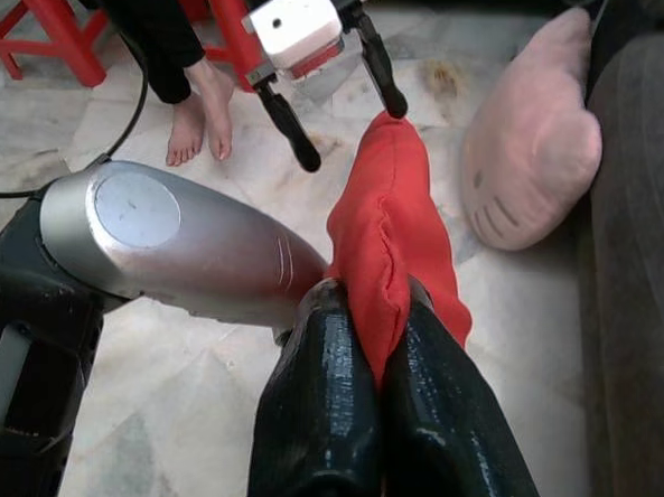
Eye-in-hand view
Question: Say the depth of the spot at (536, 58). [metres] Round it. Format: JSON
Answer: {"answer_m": 0.87}

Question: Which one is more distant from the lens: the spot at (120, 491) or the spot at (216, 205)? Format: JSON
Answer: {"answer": "spot at (120, 491)"}

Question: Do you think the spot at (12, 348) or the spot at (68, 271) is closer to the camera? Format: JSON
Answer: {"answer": "spot at (12, 348)"}

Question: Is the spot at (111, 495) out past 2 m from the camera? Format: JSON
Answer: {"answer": false}

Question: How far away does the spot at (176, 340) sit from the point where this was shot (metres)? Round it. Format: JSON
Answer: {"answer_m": 0.97}

